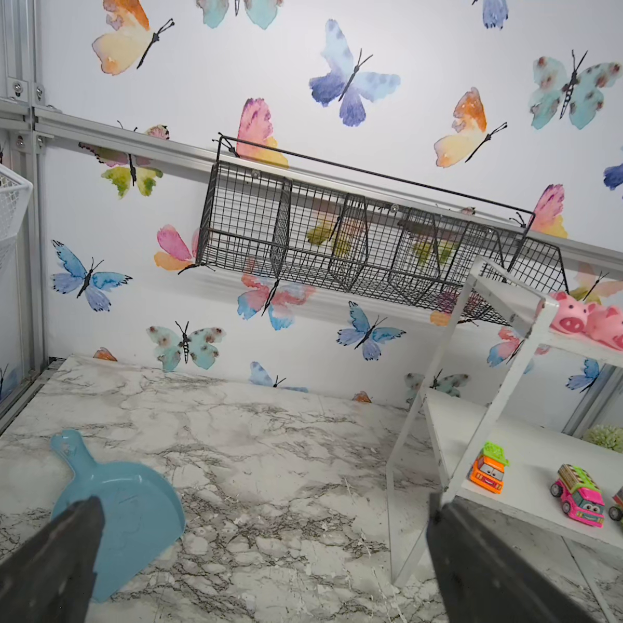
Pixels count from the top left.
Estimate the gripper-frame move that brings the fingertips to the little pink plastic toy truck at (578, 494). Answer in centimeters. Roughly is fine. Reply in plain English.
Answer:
In the end effector's frame, the offset from the fingertips to the little pink plastic toy truck at (578, 494) is 32 centimeters right, 22 centimeters down and 17 centimeters forward.
